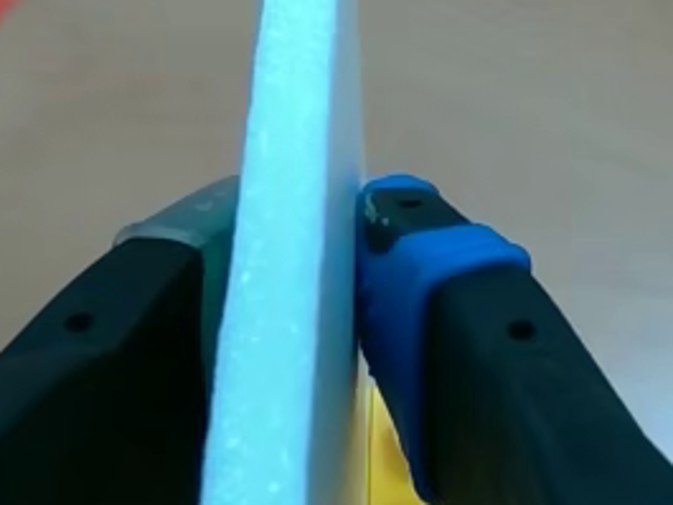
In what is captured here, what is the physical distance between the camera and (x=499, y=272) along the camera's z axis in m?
0.096

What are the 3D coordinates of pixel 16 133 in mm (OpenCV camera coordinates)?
(-102, -39, 326)

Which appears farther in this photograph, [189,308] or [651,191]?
[651,191]

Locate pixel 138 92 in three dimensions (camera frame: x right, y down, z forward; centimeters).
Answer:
(-6.5, -5.3, 33.4)

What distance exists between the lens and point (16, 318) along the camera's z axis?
0.946ft

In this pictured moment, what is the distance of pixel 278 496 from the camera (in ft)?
0.240

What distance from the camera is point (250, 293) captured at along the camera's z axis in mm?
82

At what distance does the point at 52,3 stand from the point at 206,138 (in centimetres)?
8.7

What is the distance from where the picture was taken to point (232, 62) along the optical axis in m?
0.341

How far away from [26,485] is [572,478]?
0.041 m

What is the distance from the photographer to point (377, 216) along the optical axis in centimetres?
11.0

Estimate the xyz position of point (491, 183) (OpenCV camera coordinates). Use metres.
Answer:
(0.049, -0.022, 0.310)

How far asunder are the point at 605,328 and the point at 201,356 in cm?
19.8

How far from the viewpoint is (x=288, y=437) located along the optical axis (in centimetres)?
7.6

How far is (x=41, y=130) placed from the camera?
1.068 feet

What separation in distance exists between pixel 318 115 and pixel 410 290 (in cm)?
2.0

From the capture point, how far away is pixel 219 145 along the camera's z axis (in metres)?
0.321

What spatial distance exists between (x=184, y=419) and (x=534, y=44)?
10.62 inches
